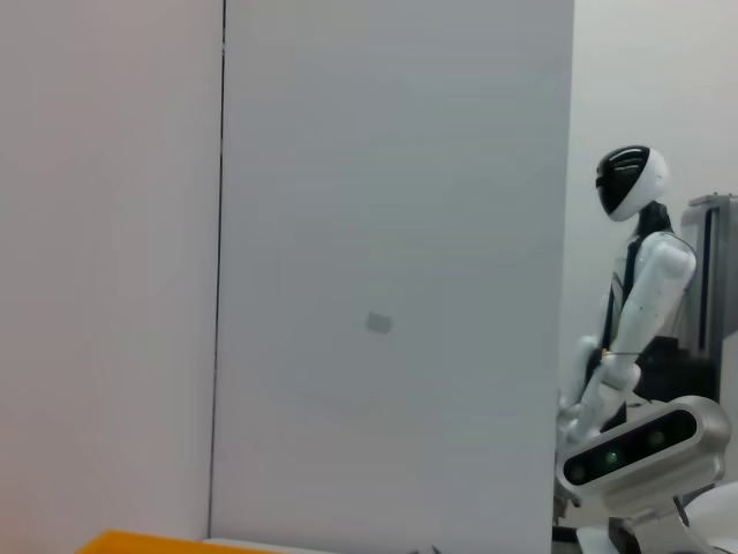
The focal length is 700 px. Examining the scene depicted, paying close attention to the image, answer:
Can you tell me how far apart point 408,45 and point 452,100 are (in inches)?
3.15

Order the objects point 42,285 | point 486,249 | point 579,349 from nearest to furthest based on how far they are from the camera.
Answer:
point 42,285 < point 486,249 < point 579,349

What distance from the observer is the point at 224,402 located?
2.786ft

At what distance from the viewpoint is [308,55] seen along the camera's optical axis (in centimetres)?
81.2

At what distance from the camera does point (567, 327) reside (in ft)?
8.21

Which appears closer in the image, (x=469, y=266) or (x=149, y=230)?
(x=149, y=230)

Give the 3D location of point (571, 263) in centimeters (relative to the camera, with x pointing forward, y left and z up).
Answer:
(249.6, -74.2, 5.8)

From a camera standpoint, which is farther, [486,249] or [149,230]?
[486,249]

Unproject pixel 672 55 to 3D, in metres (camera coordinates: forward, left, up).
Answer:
(2.426, -1.064, 0.767)

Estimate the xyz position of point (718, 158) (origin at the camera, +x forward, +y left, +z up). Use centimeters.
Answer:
(241.4, -121.5, 41.3)

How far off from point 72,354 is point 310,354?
1.029ft

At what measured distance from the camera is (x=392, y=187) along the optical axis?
0.80 meters

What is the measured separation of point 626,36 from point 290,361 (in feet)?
6.94

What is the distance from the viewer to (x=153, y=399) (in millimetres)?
705

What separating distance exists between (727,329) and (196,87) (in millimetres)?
1602

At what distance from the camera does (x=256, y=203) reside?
2.725 feet

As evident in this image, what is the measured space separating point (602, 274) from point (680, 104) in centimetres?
63.3

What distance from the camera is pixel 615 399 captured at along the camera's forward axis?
71.73 inches

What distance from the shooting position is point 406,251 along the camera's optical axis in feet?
2.64

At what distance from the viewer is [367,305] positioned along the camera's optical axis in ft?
2.67

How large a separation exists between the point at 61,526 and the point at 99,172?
0.952 ft

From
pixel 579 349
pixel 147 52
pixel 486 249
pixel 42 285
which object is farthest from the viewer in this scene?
pixel 579 349
